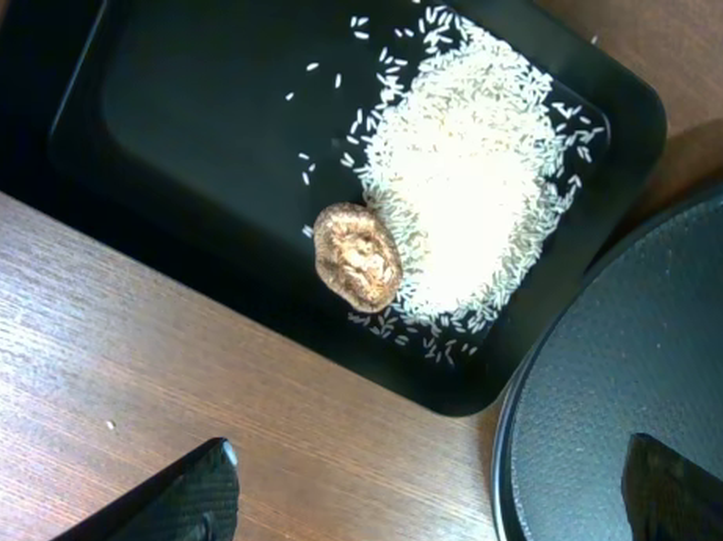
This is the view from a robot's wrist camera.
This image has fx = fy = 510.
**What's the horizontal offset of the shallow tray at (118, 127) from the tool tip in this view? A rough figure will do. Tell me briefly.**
16 cm left.

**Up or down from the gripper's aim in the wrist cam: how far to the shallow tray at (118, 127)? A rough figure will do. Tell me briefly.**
Moving 3 cm up aligns it.

